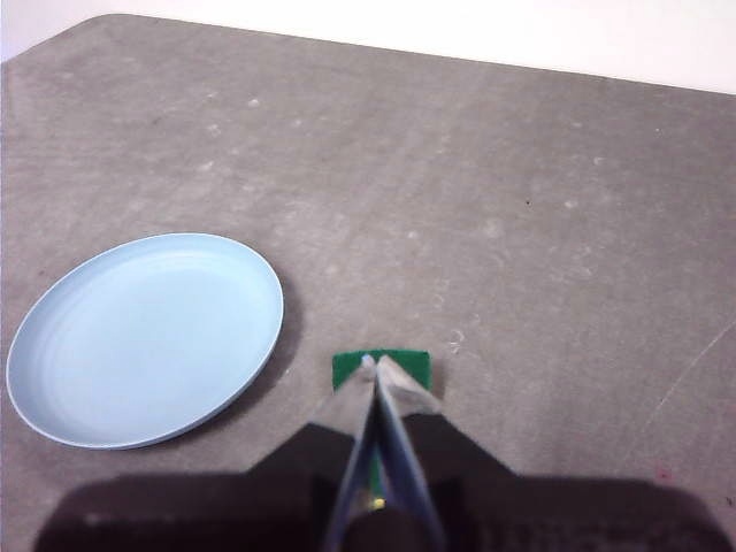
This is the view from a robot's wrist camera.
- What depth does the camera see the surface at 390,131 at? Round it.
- 62 cm
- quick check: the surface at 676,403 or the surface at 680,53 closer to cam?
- the surface at 676,403
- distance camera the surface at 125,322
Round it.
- 42 cm
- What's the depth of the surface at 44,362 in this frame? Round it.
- 39 cm
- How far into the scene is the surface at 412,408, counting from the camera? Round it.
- 10 cm
